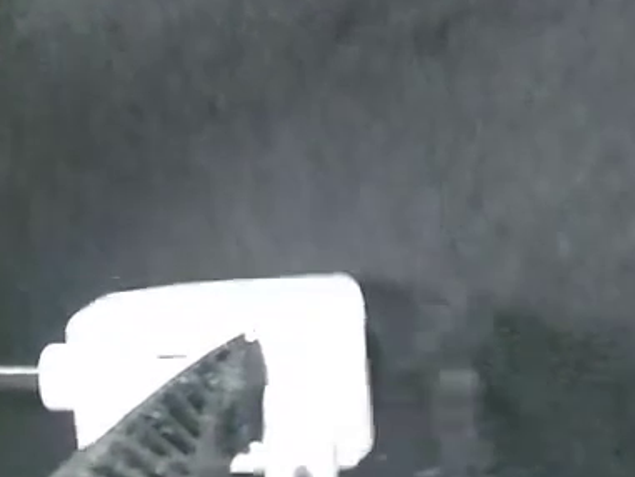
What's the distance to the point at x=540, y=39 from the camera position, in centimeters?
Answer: I'd say 12.0 cm.
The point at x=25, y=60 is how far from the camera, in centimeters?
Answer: About 13.0 cm from the camera.
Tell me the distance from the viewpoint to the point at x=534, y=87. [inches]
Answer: Somewhere near 4.8 in.
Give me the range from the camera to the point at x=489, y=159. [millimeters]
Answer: I'd estimate 125 mm.
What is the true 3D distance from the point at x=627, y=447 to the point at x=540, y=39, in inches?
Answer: Looks like 2.8 in.
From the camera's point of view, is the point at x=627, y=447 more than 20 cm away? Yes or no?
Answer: No
